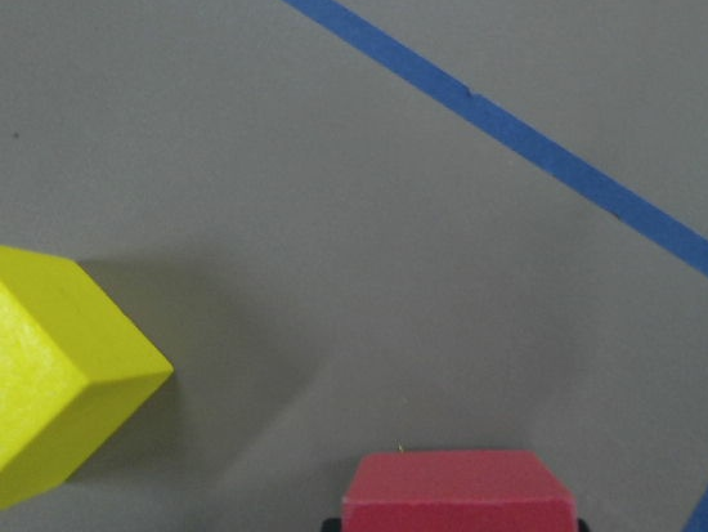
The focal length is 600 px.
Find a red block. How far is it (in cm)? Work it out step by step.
Pixel: (457, 491)
Edge pixels: (348, 490), (569, 490)
Apparent size = 569 - 348 = 221 px
Physical size ~ 5.3 cm
Depth = focal length * physical size / apparent size = 600 * 5.3 / 221 = 14.4 cm
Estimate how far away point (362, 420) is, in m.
0.185
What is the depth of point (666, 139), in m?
0.195
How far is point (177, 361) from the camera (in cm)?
19.0
